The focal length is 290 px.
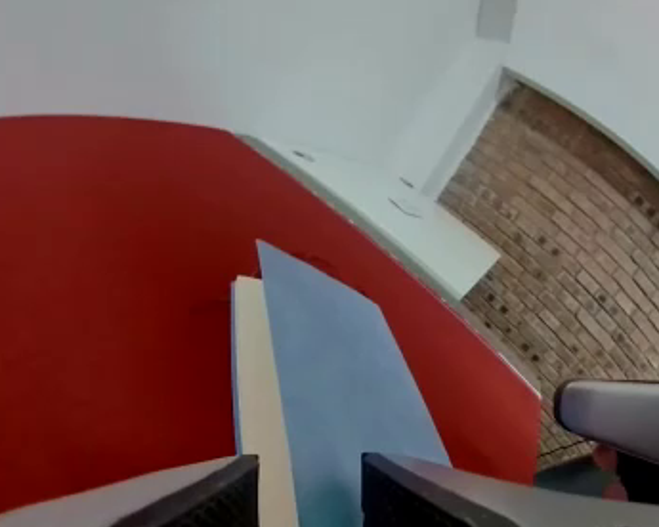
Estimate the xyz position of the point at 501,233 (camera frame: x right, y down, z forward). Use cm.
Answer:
(79.8, -15.9, 126.3)

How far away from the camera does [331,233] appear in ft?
1.34

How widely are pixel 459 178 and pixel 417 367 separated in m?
1.33

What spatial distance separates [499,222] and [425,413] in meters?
1.32

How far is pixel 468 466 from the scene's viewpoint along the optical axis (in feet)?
0.61

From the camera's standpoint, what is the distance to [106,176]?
271 mm

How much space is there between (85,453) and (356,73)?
0.96 meters

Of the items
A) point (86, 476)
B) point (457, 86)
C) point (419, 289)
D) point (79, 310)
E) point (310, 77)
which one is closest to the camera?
point (86, 476)

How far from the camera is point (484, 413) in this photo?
9.80 inches

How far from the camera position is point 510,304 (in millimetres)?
1251

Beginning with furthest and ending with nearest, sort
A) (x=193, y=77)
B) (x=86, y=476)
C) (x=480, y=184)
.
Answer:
(x=480, y=184), (x=193, y=77), (x=86, y=476)

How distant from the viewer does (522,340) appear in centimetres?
122.1

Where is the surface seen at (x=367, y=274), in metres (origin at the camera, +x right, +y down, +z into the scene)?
(0.048, 0.013, 0.361)

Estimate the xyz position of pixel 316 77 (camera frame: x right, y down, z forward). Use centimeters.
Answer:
(-2.9, -48.5, 70.5)

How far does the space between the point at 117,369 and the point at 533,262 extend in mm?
1490

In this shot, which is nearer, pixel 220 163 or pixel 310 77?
pixel 220 163

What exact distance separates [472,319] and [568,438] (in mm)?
1420

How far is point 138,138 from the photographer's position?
15.42 inches

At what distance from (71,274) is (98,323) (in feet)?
0.17

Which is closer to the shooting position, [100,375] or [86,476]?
[86,476]

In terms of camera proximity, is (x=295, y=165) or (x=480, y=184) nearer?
(x=295, y=165)

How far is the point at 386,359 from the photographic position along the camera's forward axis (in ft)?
0.74

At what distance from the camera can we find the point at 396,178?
1.18 metres
